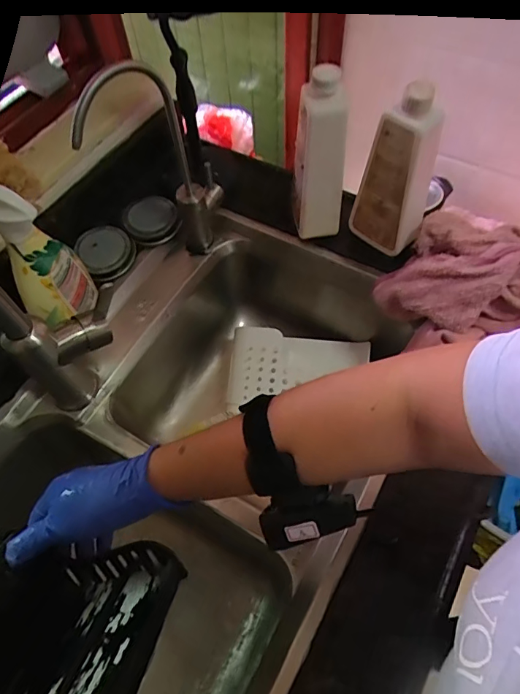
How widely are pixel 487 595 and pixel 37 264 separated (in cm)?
47.8

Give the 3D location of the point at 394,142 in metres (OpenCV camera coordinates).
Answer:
(0.152, -0.232, 0.525)

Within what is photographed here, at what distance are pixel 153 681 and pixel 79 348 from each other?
16.39 inches

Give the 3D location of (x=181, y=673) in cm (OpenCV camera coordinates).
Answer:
(-9.6, 39.9, 56.8)

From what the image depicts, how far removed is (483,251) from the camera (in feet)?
1.660

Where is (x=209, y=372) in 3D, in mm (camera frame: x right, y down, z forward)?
(-81, 42, 751)

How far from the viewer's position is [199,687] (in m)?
0.558

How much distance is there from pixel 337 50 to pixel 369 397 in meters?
2.316

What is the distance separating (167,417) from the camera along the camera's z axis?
0.719 meters

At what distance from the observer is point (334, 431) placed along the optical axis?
0.959 ft

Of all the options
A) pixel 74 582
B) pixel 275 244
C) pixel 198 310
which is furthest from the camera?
pixel 198 310

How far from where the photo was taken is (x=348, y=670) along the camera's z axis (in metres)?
0.394

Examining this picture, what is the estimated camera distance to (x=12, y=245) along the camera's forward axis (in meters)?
0.466

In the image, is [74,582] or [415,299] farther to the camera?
[415,299]

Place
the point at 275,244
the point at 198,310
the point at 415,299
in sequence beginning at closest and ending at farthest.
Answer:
the point at 415,299 → the point at 275,244 → the point at 198,310

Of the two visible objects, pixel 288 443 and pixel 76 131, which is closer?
pixel 288 443

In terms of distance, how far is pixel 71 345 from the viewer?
0.471 m

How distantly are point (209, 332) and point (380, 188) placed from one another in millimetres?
364

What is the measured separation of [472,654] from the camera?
0.662ft

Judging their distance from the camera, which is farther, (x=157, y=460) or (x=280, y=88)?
(x=280, y=88)

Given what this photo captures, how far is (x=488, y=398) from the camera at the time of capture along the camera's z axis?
0.234m

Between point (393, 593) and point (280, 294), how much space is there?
1.432ft

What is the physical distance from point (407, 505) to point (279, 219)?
18.34 inches
